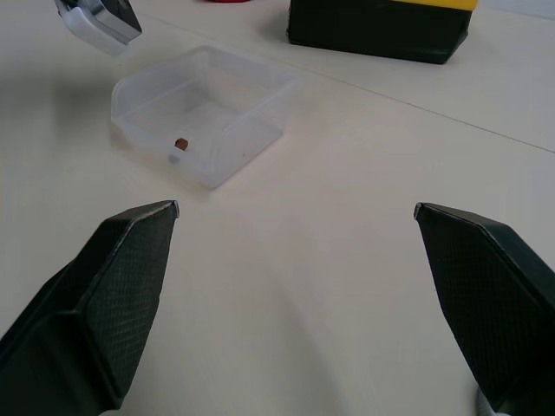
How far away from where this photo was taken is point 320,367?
0.147 metres

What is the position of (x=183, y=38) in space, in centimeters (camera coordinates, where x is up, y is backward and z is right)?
(21.1, -43.0, -11.1)

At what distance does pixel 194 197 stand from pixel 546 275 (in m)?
0.194

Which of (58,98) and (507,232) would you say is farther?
(58,98)

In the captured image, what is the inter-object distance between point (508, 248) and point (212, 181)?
18.5cm

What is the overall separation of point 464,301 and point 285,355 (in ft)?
0.312

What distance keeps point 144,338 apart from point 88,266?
0.023 meters

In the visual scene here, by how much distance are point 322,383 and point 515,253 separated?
105 mm

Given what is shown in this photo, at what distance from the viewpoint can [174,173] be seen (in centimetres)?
24.1

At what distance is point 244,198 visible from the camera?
22.7 centimetres

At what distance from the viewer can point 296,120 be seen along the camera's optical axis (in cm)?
29.8

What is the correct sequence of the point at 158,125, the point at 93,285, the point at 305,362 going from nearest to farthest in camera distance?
1. the point at 93,285
2. the point at 305,362
3. the point at 158,125

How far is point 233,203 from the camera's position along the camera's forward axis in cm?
22.3

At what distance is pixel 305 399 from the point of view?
13.8 cm

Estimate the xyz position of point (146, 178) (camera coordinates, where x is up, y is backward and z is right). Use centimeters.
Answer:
(1.8, -23.3, -8.5)

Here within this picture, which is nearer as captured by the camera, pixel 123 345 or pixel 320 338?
pixel 123 345

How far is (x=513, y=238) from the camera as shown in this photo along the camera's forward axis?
2.69 inches

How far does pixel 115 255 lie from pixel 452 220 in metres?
0.075

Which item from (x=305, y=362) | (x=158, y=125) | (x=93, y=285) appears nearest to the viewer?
(x=93, y=285)

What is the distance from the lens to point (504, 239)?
0.222 feet

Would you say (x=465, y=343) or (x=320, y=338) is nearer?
(x=465, y=343)

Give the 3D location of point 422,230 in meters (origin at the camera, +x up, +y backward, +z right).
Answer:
(-0.007, -0.099, 0.044)

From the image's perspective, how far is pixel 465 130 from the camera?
297 millimetres
